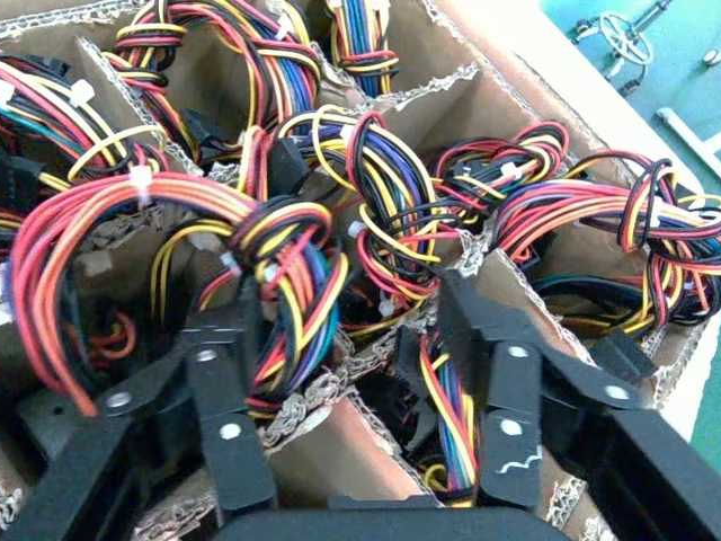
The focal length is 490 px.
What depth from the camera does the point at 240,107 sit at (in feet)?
0.86

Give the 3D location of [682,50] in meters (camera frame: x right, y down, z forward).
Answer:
(1.795, -1.237, 2.909)

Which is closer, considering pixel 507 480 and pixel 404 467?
pixel 507 480

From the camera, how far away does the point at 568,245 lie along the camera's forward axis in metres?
0.28

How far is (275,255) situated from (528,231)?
0.13 meters

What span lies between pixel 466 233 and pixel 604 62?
2.68 m

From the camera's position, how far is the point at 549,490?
0.571ft

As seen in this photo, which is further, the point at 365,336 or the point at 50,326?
the point at 365,336

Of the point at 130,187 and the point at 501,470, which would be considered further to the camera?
the point at 130,187

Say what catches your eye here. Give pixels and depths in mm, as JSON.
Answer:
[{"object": "brown cardboard box", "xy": [370, 438], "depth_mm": 165}]

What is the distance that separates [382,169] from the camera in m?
0.17

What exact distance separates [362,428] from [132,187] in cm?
10.5

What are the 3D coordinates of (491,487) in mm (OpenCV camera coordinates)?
(20, 33, 75)

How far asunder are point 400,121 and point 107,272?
0.535ft

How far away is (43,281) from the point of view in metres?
0.12

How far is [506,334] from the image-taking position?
0.12 meters

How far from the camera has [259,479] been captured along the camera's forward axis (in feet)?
0.25

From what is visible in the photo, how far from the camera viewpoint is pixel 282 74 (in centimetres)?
19.7
